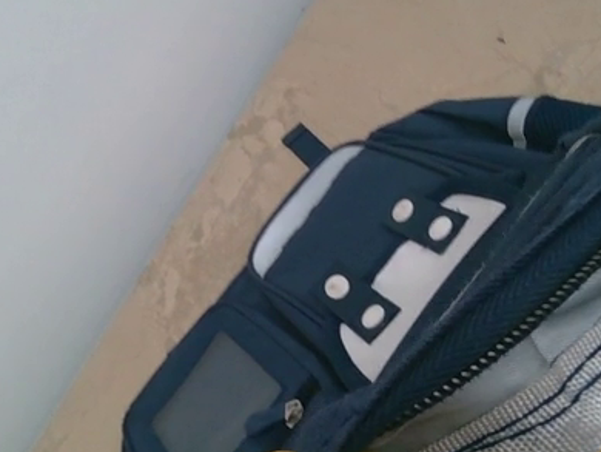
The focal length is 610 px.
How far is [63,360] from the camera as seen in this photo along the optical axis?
23.65 inches

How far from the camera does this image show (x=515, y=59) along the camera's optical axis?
0.478 m

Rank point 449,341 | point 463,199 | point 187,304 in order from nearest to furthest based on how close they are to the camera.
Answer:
point 449,341 → point 463,199 → point 187,304

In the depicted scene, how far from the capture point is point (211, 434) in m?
0.367

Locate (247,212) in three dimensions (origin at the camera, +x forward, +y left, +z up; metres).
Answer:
(0.548, 0.048, 0.012)

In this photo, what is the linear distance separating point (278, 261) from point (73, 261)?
10.96 inches

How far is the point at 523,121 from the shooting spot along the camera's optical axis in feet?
1.174

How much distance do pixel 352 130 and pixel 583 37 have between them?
192 mm

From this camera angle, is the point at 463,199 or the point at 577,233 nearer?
the point at 577,233

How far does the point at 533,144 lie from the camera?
1.151 feet

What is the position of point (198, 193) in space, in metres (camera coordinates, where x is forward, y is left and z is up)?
(0.605, 0.102, 0.032)

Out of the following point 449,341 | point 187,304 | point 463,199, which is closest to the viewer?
point 449,341

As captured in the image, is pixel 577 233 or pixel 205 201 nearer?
pixel 577 233

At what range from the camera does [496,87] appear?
47.2 centimetres

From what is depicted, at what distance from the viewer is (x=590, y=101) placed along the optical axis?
1.378 ft

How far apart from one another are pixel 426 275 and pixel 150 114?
1.274 feet

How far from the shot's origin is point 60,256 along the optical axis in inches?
22.82

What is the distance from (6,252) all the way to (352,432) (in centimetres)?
53.8

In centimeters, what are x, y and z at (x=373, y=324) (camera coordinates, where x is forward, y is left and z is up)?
(33.6, -4.1, -5.5)

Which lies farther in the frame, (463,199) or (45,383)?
(45,383)

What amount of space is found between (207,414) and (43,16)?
0.371 meters

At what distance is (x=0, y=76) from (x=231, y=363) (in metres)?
0.321

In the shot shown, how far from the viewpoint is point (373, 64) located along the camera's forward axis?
568mm
